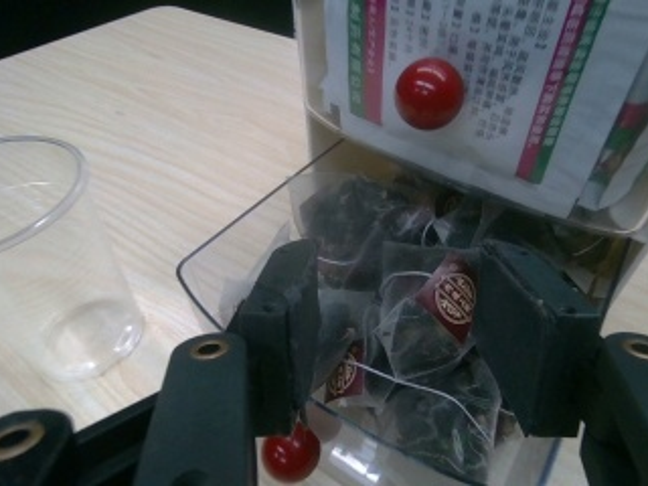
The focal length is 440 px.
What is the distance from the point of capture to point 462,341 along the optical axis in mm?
133

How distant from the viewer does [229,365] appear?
0.065 metres

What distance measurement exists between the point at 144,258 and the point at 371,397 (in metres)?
0.173

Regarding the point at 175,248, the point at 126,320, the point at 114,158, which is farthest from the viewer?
the point at 114,158

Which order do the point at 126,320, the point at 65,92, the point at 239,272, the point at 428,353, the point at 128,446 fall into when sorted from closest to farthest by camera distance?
the point at 128,446, the point at 428,353, the point at 239,272, the point at 126,320, the point at 65,92

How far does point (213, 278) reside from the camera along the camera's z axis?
6.06 inches

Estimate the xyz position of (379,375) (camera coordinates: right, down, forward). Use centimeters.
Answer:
(1.9, 4.5, 14.8)

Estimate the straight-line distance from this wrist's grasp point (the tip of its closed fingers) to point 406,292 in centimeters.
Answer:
3.1

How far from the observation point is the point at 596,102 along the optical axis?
96mm

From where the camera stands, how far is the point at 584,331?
0.217ft

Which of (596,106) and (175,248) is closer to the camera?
(596,106)

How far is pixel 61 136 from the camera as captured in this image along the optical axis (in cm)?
35.9

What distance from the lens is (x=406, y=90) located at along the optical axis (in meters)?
0.106

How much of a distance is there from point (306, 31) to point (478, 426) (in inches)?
5.44

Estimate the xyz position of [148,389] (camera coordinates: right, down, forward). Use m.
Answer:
(-0.080, 0.068, 0.208)

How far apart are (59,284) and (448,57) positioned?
0.154m

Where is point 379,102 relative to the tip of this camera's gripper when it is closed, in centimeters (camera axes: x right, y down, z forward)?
(-0.1, -4.9, 2.0)

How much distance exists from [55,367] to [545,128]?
0.214 m

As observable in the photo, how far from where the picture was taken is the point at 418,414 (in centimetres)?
13.8

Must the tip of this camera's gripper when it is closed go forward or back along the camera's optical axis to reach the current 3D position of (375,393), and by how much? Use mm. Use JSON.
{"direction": "forward", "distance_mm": 37}

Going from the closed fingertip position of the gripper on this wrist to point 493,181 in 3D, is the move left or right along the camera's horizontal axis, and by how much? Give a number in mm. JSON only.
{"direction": "right", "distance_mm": 31}

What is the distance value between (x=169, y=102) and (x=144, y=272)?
19.3 centimetres

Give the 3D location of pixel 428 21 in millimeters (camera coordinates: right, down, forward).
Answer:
(26, -54, 106)

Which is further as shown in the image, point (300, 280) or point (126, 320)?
point (126, 320)

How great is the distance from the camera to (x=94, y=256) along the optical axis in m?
0.180

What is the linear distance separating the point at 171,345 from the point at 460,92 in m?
0.184

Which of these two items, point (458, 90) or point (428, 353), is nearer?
point (458, 90)
